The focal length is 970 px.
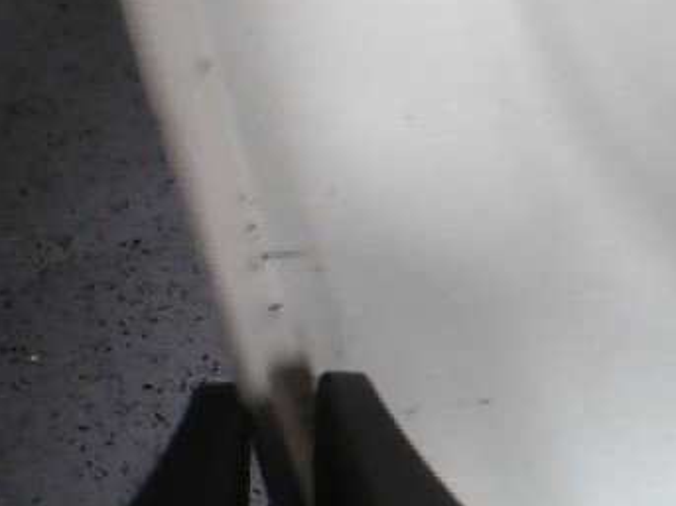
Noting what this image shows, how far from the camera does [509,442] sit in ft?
0.498

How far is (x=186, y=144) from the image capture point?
144 millimetres

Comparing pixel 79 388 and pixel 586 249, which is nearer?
pixel 586 249

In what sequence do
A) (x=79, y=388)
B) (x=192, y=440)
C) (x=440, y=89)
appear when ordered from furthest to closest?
(x=79, y=388), (x=440, y=89), (x=192, y=440)

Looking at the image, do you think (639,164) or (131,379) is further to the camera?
(131,379)

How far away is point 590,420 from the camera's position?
0.501 ft

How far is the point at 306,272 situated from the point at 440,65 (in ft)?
0.118

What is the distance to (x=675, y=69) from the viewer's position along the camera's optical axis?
0.143 metres

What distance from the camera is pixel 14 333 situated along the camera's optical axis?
11.32 inches

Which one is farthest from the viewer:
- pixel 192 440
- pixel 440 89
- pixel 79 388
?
pixel 79 388

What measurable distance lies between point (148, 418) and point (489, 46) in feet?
0.616

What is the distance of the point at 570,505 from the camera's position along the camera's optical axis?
0.154 m

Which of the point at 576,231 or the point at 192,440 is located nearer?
the point at 192,440

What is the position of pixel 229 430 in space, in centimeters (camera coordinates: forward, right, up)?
(9.9, -1.1, -1.8)

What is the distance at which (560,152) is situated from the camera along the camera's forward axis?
144 millimetres

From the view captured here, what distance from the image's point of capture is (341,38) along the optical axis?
137 mm

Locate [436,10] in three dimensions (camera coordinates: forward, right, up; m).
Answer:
(0.137, 0.014, 0.034)

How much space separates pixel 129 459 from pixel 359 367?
0.526 ft

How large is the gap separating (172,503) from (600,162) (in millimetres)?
87

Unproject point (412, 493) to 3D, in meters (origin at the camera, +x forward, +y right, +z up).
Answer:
(0.091, 0.007, -0.022)

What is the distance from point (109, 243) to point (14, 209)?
3.0cm

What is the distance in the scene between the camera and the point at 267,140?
14.1 centimetres

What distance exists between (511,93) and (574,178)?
0.052ft
